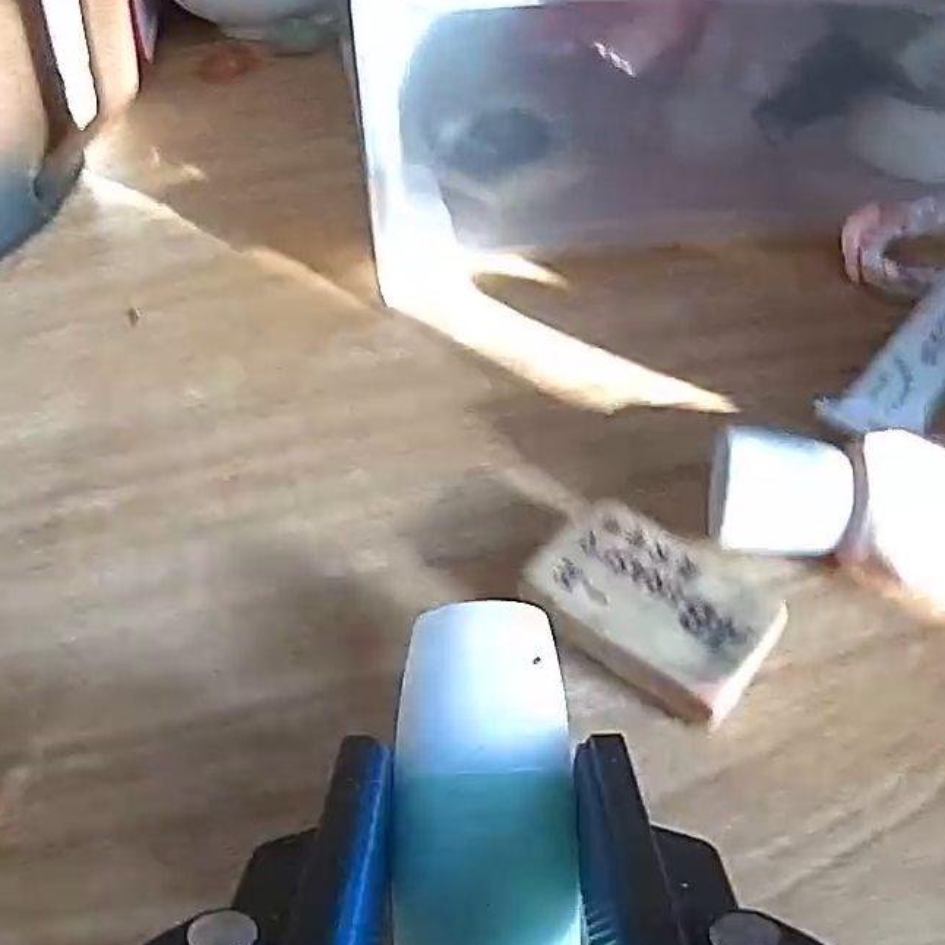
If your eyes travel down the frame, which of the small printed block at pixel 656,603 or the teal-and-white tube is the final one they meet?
the teal-and-white tube
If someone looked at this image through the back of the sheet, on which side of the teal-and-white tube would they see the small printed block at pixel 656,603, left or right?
left
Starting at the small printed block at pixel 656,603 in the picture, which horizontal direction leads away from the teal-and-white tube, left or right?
right
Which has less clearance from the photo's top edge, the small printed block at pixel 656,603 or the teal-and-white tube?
the small printed block
